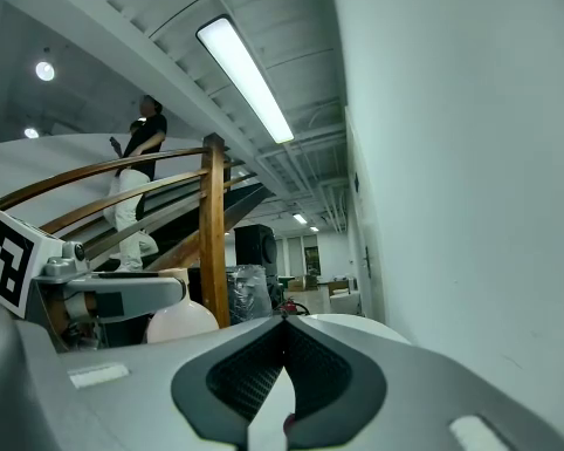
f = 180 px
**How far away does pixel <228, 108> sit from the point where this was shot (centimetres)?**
149.9 cm

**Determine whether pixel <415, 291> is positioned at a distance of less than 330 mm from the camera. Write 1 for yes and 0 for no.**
0

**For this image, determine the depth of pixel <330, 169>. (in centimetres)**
256.7 cm

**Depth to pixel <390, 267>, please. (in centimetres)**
76.8 cm

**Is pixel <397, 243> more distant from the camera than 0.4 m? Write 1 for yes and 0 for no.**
1

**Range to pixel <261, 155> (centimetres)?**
199.9 cm

